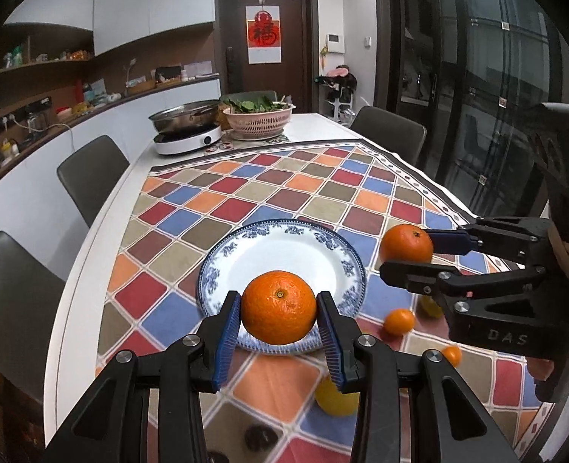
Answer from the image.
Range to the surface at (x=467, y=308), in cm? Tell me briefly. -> The estimated depth of the surface at (x=467, y=308) from the camera is 8.0cm.
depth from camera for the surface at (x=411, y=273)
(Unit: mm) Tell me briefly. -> Along the camera's viewing axis, the surface at (x=411, y=273) is 125mm out.
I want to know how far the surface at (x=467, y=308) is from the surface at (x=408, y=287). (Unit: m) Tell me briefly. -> The Euclidean distance from the surface at (x=467, y=308) to the surface at (x=408, y=287) measures 0.047m.
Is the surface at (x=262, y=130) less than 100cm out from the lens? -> yes
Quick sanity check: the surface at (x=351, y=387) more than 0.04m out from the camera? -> yes
